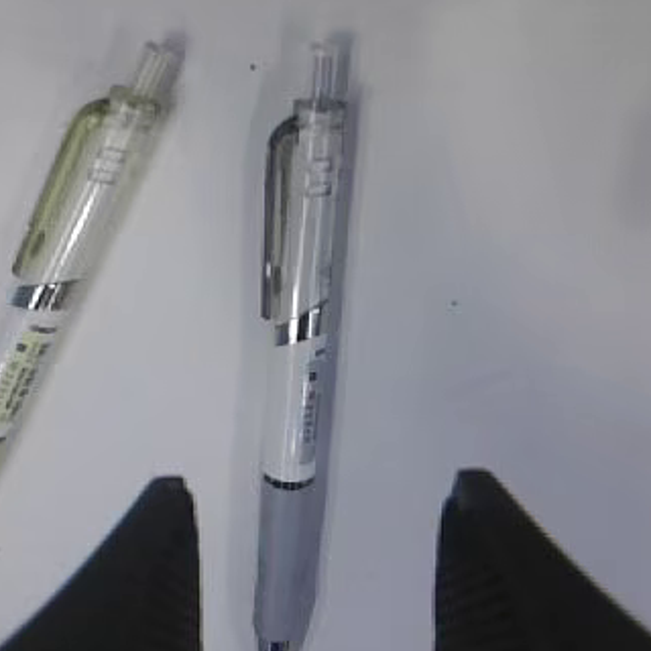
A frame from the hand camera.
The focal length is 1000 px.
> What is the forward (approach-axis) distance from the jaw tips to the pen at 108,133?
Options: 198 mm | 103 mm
103 mm
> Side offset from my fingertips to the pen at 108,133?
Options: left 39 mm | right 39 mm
left 39 mm
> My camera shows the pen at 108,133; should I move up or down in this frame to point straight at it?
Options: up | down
up
